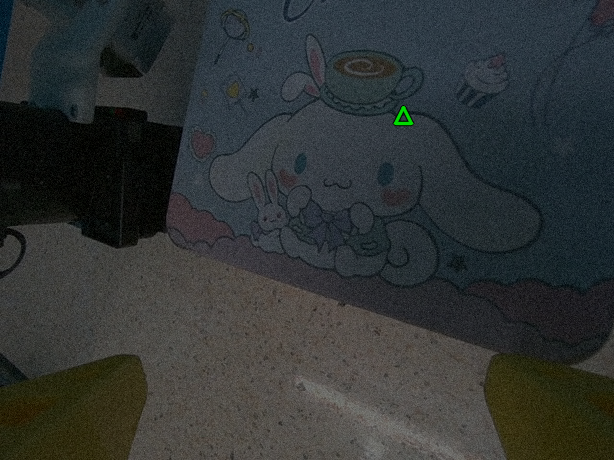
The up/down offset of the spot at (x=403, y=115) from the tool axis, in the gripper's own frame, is 5.3 centimeters up.
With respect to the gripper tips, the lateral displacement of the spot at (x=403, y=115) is 2.9 centimeters right.
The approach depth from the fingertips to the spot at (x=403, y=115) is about 5.9 centimeters.
